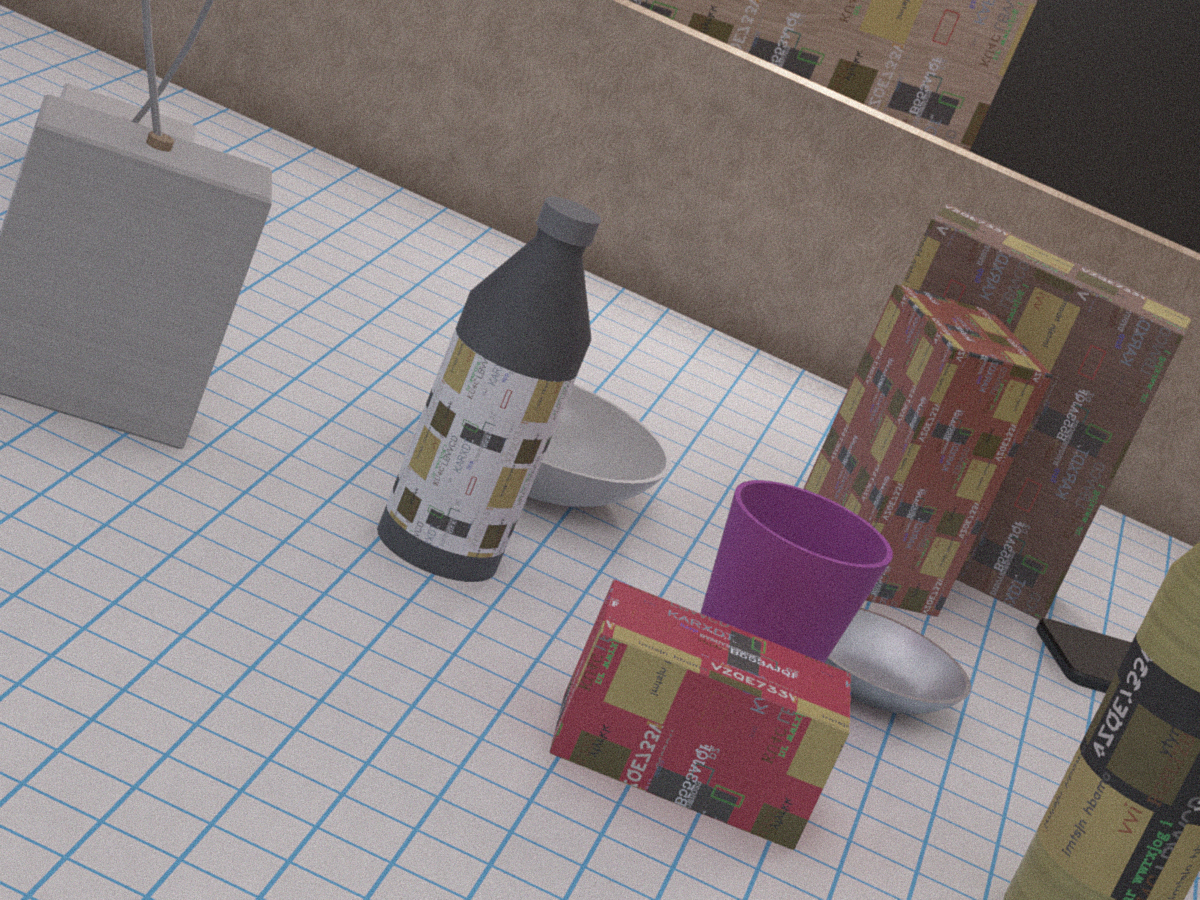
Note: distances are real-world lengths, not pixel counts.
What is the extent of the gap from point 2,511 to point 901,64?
3.10 metres

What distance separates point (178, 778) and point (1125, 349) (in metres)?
0.72

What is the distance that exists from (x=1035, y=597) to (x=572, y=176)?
0.51 m

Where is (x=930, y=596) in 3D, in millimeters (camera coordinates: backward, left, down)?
(-1665, -194, 86)

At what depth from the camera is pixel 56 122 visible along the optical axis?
141.1 cm

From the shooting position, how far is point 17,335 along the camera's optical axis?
144.3 centimetres

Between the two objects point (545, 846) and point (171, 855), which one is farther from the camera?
point (545, 846)

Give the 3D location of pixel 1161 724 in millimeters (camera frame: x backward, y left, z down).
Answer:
(-1293, -256, 125)

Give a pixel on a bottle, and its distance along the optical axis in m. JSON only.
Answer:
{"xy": [495, 404], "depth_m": 1.424}

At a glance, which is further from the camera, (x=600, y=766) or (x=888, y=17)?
(x=888, y=17)

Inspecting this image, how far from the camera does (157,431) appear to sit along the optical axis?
4.830 ft

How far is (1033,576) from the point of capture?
1728 millimetres

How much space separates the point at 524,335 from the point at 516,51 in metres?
0.66

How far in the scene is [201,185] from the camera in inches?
55.96

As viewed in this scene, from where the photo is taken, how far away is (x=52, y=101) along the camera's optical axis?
1.44 metres

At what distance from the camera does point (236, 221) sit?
143.1 centimetres

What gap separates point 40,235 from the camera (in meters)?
1.42

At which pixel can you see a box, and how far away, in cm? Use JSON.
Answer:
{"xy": [929, 437], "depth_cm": 161.4}

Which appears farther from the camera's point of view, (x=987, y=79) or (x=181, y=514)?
(x=987, y=79)
